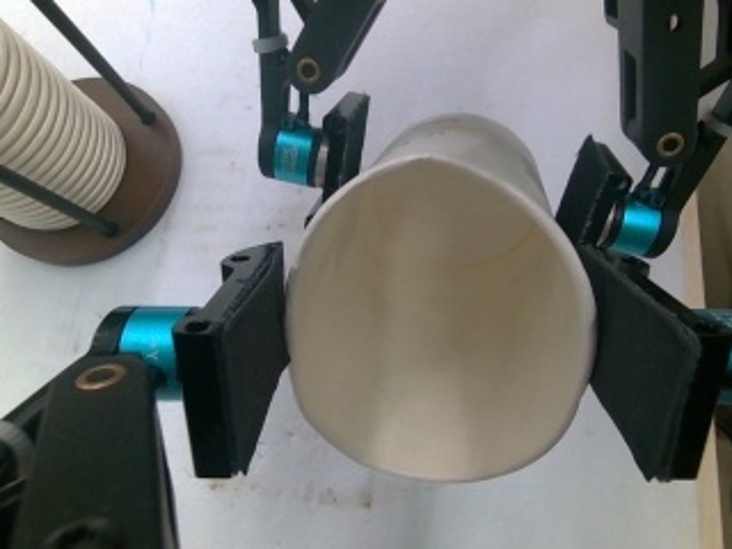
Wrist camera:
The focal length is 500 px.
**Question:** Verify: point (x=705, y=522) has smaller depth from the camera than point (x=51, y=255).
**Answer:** yes

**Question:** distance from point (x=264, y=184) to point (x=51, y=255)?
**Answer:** 113 mm

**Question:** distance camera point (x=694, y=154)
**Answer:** That's 106 mm.

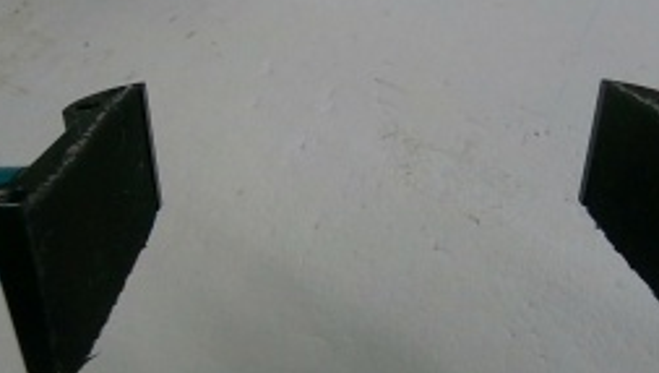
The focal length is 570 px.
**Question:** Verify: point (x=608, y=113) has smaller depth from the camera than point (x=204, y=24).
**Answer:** yes

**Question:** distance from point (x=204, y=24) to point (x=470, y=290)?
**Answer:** 156 mm

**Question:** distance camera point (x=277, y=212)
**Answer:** That's 182 mm.

